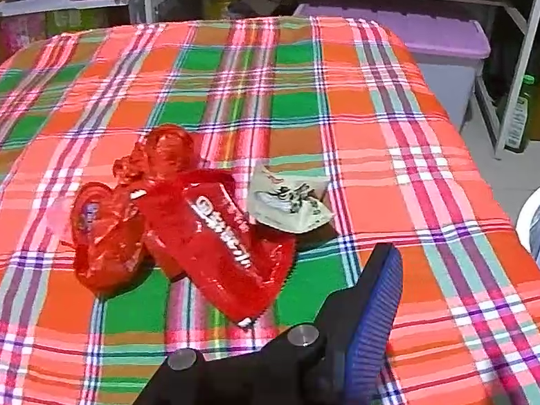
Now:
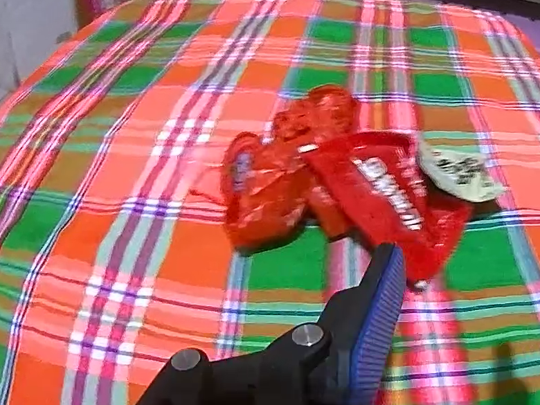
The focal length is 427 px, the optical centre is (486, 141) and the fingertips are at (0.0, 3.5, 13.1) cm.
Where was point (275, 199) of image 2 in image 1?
[116, 246]
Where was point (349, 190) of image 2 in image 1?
[176, 233]
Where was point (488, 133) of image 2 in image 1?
[336, 153]
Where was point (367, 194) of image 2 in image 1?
[195, 235]
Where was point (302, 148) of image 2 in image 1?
[133, 194]
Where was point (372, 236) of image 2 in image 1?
[201, 277]
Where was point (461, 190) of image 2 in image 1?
[289, 220]
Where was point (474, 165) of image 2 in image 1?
[305, 192]
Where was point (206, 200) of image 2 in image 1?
[71, 249]
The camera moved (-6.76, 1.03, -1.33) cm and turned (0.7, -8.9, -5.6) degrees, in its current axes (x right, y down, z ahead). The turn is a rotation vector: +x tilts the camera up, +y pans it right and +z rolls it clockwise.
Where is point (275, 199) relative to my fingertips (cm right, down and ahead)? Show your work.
In image 1: (116, 246)
Lens distortion: too large to triangulate
Depth ≈ 19.8 cm
Right of the camera ≈ -10.8 cm
Down from the camera ≈ 3.0 cm
From the fingertips = (right, down, depth) - fingertips = (-10.8, 3.0, 19.8) - (0.0, 3.5, 13.1) = (-10.8, -0.5, 6.7) cm
Would closing now pinch that exact spot? no
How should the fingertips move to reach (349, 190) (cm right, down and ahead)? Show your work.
In image 1: (176, 233)
Lens distortion: too large to triangulate
Depth ≈ 21.7 cm
Right of the camera ≈ -7.3 cm
Down from the camera ≈ 2.6 cm
From the fingertips = (right, down, depth) - fingertips = (-7.3, 2.6, 21.7) - (0.0, 3.5, 13.1) = (-7.3, -0.9, 8.6) cm
Would closing now pinch that exact spot? no
